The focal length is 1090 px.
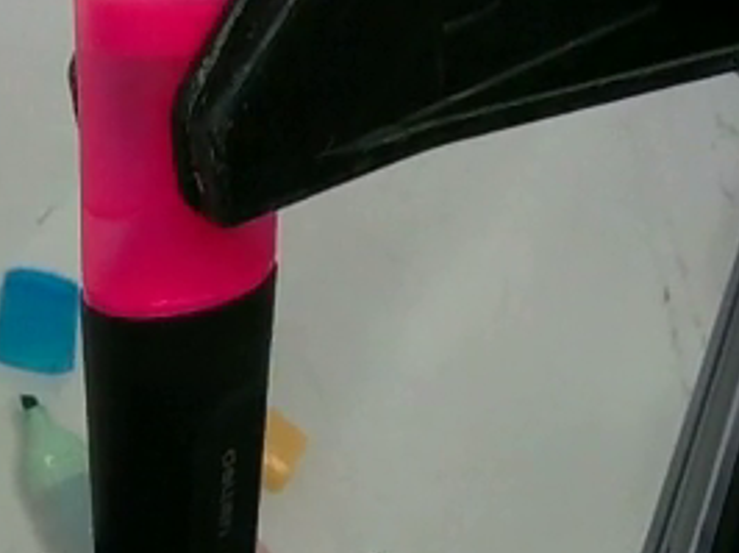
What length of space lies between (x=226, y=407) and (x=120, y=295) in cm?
1.8

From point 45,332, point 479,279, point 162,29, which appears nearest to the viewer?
point 162,29

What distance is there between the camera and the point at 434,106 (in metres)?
0.125

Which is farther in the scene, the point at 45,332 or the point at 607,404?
the point at 607,404

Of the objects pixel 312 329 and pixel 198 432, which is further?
pixel 312 329

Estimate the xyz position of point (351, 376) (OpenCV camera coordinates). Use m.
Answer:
(-0.007, 0.039, 0.418)

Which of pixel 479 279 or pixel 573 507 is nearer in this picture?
pixel 573 507

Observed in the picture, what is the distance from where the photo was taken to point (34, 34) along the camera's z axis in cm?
41.4

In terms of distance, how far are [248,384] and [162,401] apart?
0.011 meters

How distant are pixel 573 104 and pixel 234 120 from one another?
4.6 centimetres

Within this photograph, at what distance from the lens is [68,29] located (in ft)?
1.390

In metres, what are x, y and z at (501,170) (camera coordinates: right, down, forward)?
(0.061, -0.048, 0.522)

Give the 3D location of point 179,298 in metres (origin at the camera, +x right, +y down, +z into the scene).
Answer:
(-0.020, 0.002, 0.112)

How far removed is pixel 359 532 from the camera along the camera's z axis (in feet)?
1.270

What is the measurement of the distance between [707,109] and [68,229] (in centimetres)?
40.4

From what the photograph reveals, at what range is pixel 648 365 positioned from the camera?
1.690 ft

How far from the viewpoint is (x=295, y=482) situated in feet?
1.254

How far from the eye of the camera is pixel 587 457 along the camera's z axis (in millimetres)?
466

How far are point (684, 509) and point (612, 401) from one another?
0.185 ft

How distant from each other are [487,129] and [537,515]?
33.3 centimetres

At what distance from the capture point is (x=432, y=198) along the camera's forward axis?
0.489 meters

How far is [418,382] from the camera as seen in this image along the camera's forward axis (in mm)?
435

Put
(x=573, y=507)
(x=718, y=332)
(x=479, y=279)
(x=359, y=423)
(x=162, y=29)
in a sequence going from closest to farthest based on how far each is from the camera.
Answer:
(x=162, y=29)
(x=359, y=423)
(x=573, y=507)
(x=479, y=279)
(x=718, y=332)
